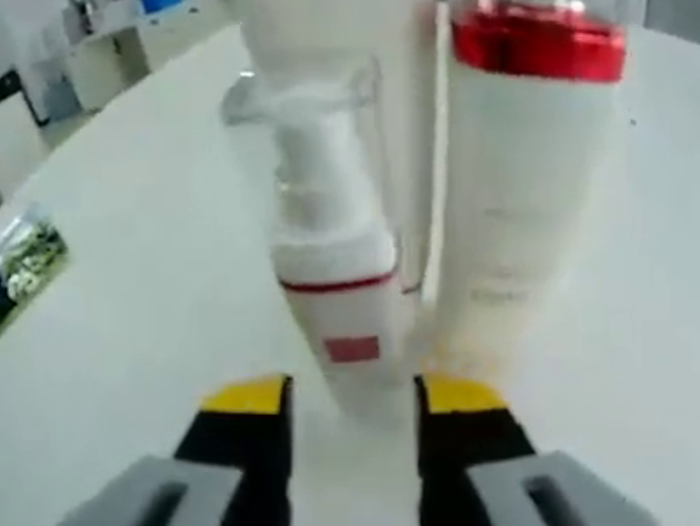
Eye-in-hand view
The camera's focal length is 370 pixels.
Give me the range from the camera to pixel column 209, row 392. Report lengths in cm.
14.8cm
Looking at this photo, would you say pixel column 514, row 356 is nearer to the camera than pixel column 349, row 246?
nope
Camera-to-pixel column 77, row 296 range in cm?
19.4cm
Pixel column 394, row 488 is how far from the camera in cm?
11.5cm
